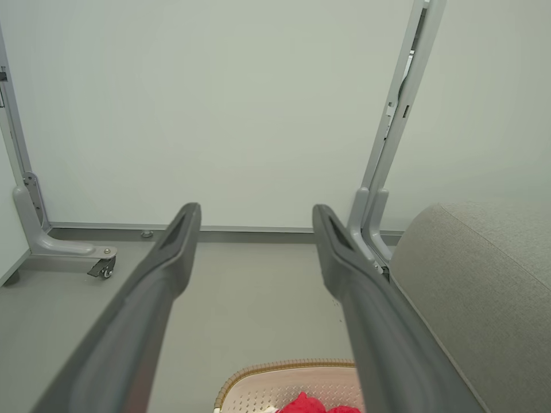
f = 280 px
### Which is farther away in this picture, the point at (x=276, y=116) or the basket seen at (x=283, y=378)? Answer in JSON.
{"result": "point at (x=276, y=116)"}

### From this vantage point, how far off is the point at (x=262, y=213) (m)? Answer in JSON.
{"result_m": 0.883}

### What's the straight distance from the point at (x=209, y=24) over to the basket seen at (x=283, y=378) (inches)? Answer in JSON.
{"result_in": 28.6}

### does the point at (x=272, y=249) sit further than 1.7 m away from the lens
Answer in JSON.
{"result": false}

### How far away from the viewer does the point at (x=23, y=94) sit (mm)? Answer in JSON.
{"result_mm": 587}

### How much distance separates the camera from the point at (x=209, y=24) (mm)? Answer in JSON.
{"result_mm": 609}

